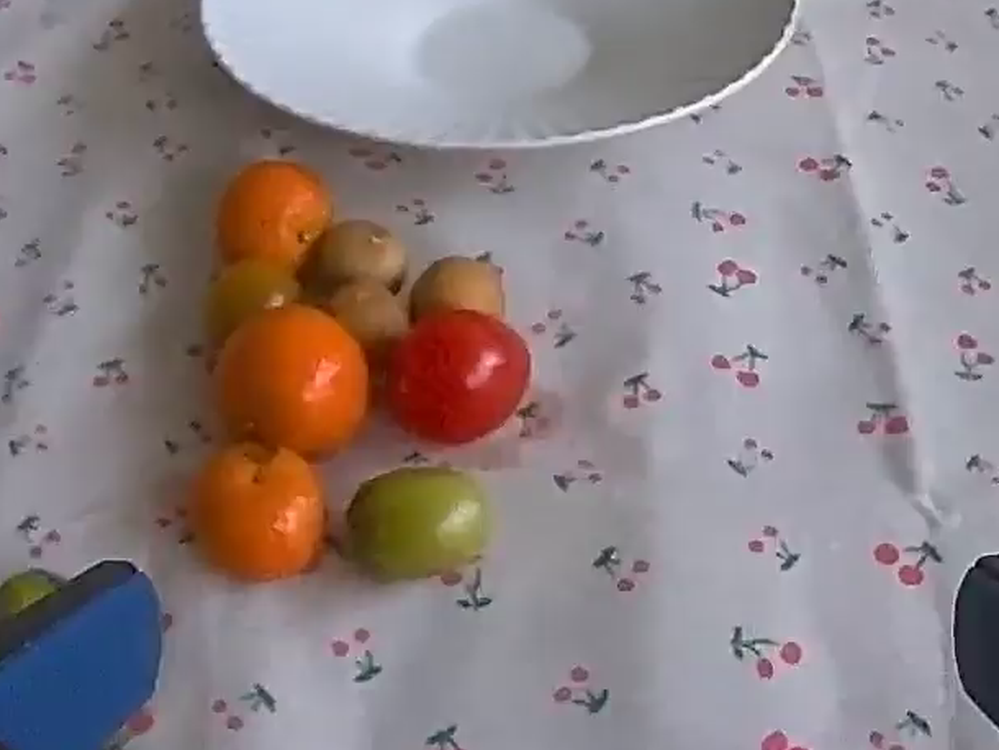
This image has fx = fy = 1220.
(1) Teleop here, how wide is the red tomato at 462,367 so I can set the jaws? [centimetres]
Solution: 3.8 cm.
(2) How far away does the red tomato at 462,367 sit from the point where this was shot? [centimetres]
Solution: 31.5 cm.
